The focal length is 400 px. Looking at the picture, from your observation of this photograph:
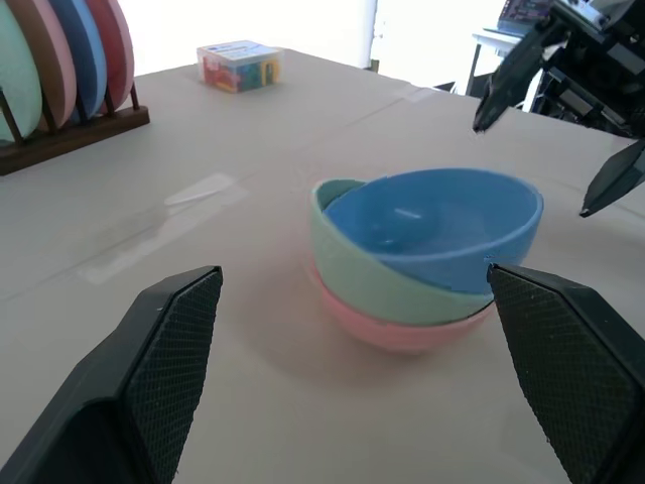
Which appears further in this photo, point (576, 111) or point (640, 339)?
point (576, 111)

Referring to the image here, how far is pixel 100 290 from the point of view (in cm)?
30.0

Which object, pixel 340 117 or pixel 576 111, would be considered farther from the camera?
pixel 340 117

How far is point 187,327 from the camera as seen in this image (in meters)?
0.078

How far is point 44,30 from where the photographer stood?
0.372 metres

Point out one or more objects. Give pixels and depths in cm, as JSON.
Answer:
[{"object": "green bowl", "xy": [367, 283], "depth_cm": 21.0}, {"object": "pink bowl", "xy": [404, 331], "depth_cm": 22.0}]

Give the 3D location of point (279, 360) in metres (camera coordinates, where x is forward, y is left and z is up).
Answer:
(0.257, 0.028, -0.075)

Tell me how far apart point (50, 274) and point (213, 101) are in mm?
407

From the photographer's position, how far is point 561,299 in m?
0.073

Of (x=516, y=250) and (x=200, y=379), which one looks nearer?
(x=200, y=379)

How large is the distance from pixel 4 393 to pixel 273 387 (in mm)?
159

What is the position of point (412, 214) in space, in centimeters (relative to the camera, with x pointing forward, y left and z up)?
(29.4, -6.6, 2.2)

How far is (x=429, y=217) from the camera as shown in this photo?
0.953 feet

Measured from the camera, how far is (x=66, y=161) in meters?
0.458

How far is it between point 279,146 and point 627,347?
1.560 feet

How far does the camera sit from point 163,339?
67 mm

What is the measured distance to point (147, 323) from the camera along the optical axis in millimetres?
68

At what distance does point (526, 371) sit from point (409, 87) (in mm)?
726
